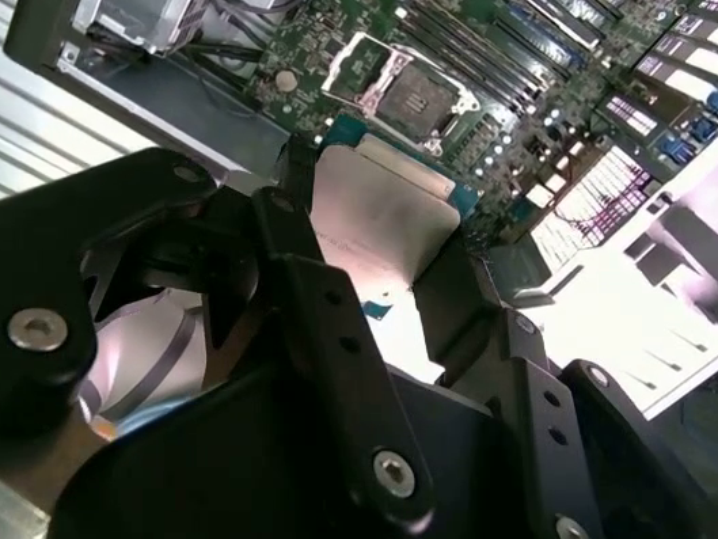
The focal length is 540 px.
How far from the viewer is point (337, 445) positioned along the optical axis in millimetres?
64

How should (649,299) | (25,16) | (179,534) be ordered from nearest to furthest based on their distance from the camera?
(179,534) < (25,16) < (649,299)

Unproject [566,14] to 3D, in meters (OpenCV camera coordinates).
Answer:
(0.180, -0.222, 0.463)

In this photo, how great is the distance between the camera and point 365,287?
0.513 ft

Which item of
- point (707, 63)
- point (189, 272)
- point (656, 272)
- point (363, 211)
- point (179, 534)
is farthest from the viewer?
point (656, 272)

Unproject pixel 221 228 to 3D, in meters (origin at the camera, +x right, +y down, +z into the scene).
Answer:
(-0.026, -0.008, 0.101)

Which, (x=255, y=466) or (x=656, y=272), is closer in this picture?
(x=255, y=466)

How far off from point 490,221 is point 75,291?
54.1cm

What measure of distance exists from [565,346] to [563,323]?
0.126ft

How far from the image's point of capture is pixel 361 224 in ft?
0.47

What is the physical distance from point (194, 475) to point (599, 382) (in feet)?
0.28

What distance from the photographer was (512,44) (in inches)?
18.90

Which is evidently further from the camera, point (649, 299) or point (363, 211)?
point (649, 299)

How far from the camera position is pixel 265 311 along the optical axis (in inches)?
3.55

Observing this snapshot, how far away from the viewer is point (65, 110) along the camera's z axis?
21.20 inches

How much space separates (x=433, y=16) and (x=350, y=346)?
1.500 ft

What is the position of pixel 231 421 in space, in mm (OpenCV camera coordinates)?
(-16, 19, 69)

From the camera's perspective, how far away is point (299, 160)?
0.13 metres

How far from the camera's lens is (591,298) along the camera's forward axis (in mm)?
655

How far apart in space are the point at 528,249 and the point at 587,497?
1.543 ft

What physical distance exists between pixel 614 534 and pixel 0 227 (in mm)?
111

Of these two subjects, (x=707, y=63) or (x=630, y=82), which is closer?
(x=707, y=63)

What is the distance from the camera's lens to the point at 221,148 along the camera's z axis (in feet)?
1.29
